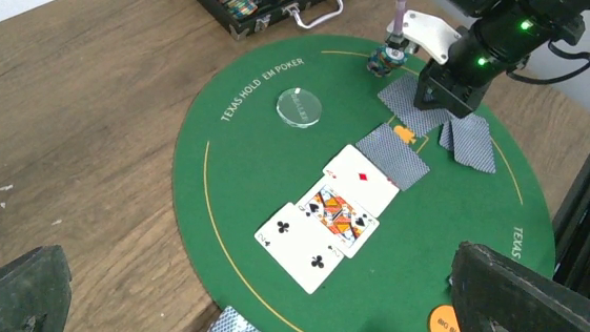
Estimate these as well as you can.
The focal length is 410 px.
EE-frame delta to the orange disc near (444, 325)	19.5 centimeters right, 30.5 centimeters down, 22.6 centimeters forward
